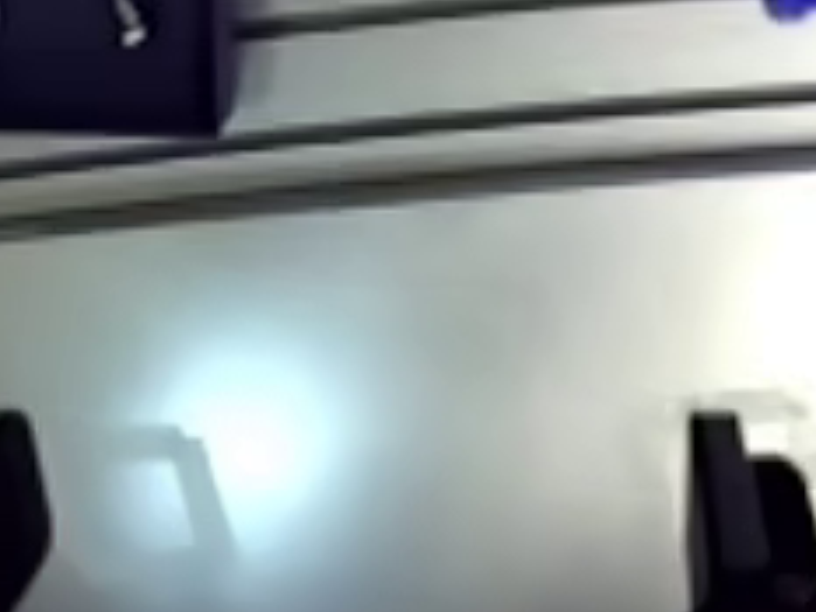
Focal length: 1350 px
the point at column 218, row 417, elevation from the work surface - 0 mm
